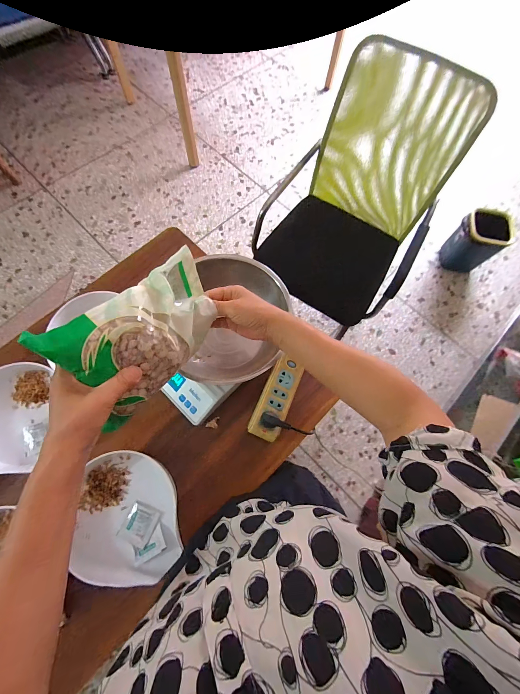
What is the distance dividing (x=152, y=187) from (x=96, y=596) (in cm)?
183.3

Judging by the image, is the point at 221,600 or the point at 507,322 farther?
the point at 507,322

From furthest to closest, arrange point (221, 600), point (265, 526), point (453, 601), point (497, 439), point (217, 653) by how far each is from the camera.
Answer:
point (497, 439)
point (265, 526)
point (221, 600)
point (217, 653)
point (453, 601)

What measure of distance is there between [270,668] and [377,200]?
4.263 ft

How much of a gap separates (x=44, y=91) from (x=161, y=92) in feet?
2.391

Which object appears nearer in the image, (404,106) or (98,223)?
(404,106)

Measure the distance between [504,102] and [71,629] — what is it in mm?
3087

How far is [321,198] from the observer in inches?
47.02

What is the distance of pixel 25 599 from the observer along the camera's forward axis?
0.236 metres

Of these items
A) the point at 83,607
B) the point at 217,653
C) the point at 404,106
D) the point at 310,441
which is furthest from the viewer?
the point at 310,441

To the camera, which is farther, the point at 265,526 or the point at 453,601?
the point at 265,526

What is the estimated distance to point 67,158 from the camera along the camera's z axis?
166.2cm

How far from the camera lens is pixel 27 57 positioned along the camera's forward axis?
164.6 cm

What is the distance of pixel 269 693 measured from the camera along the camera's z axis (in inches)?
6.50

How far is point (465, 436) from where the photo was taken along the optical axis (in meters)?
0.255

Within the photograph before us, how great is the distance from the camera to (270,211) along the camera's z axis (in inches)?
65.59

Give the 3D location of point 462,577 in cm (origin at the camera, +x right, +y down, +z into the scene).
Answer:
(12.7, 14.4, 17.3)

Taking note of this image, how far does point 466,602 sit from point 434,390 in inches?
56.27

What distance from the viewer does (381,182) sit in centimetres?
104.1

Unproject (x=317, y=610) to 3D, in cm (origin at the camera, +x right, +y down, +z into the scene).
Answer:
(3.9, 18.0, 18.9)

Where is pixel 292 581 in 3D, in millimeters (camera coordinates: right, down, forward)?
(25, 181, 213)

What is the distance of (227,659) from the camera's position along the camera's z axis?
7.30 inches

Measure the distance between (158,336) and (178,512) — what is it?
36.4 cm
